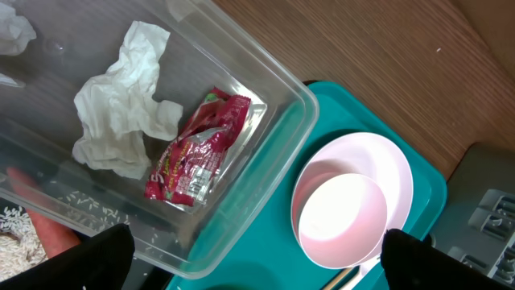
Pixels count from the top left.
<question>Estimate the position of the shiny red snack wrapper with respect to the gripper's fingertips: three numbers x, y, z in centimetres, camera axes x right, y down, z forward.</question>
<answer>(-7.3, -0.2, 15.8)</answer>
